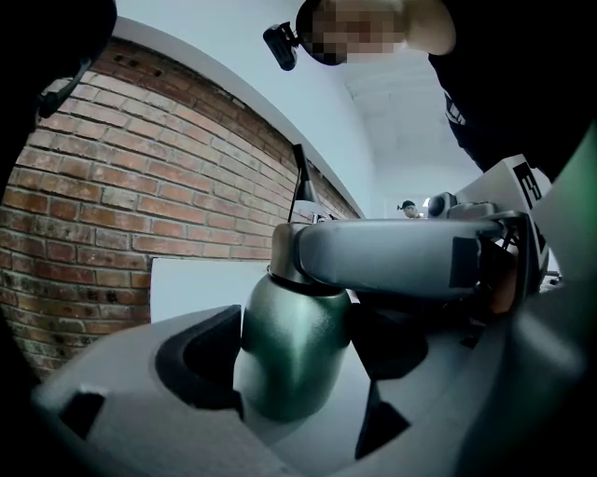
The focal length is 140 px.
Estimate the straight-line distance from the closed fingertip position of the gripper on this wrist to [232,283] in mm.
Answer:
306

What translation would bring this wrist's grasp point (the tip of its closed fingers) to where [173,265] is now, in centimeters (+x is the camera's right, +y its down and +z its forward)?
(-38.4, 2.2, 21.9)

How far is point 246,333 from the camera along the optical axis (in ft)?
0.269

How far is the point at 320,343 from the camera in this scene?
0.239ft

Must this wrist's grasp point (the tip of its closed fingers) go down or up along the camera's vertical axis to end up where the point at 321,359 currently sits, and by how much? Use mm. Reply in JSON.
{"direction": "down", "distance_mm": 22}

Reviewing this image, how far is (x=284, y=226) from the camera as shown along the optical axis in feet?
0.291

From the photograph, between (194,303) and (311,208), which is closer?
(194,303)

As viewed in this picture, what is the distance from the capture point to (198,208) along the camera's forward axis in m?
0.429

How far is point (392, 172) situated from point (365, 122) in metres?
1.233

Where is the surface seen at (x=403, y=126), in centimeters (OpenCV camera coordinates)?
(179.2, -198.2, 173.0)

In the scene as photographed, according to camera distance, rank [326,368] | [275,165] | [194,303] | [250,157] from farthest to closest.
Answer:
[275,165] > [250,157] > [194,303] > [326,368]

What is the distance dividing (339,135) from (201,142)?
3.438ft

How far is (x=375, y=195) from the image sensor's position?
293.1 cm

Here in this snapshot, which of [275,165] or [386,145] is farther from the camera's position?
[386,145]

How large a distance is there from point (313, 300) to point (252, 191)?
632 mm

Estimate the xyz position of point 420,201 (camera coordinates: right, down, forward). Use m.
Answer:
(2.499, -0.792, 2.379)

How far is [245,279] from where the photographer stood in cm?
39.8

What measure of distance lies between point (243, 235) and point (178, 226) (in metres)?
0.268

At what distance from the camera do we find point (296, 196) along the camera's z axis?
524 mm

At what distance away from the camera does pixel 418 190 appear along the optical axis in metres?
2.329

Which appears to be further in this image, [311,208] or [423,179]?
[423,179]

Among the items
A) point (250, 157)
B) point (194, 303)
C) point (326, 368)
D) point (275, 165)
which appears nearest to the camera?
point (326, 368)

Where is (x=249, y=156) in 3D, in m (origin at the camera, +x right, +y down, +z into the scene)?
(-0.231, -0.375, 0.565)

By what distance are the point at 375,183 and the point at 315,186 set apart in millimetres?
2299

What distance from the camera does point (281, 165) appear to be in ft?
2.398

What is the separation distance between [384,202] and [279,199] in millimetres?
2840

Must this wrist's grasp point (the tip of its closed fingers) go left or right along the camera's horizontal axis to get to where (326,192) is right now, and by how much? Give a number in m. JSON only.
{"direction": "right", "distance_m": 0.213}
